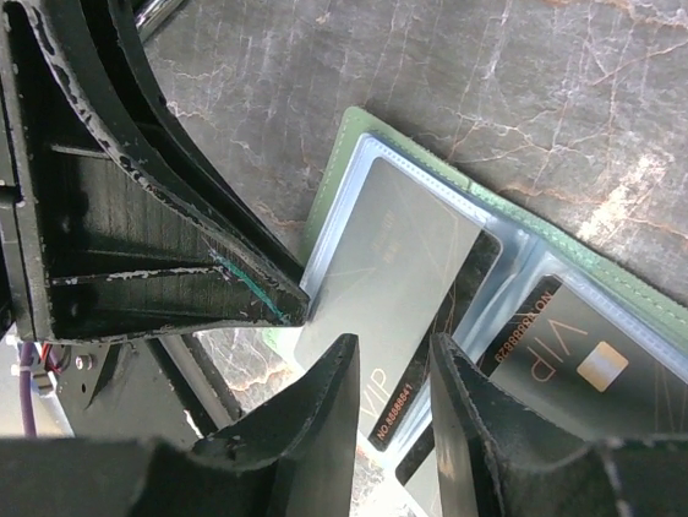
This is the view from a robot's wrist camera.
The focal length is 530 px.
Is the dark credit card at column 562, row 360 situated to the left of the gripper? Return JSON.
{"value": false}
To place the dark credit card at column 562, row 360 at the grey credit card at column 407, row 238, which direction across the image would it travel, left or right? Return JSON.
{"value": "left"}
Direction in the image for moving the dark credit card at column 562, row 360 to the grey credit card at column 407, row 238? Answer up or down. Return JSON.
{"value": "up"}
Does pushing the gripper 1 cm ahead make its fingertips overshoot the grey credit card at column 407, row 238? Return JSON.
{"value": false}
